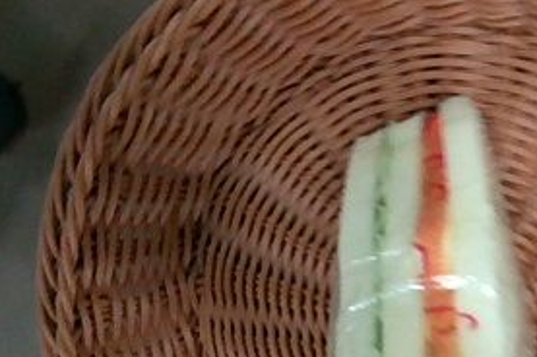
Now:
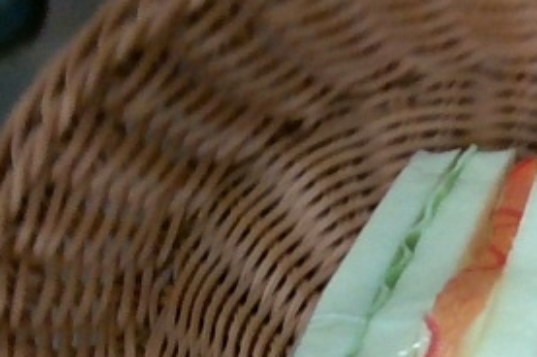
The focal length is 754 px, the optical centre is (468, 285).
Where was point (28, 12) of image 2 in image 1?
[13, 109]
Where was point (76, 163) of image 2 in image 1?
[105, 209]
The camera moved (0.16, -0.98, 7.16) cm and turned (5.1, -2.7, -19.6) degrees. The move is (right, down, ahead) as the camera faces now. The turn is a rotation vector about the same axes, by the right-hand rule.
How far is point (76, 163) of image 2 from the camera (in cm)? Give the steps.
Same point in image 1: (105, 209)
Lens distortion: small
With the camera's turn undone = (105, 209) rotated by (-5.1, 2.7, 19.6) degrees = (185, 168)
Parallax in x = 185 − 76 = 109 px
Pixels from centre = 185 − 468 = -283 px
Depth = (focal length × move right − pixels from centre × move ahead) / parallax = (754 × 0.16 − (-283) × 7.16) / 109 = (120.64 − (-2026.28)) / 109 = 2146.92 / 109 = 19.7 cm
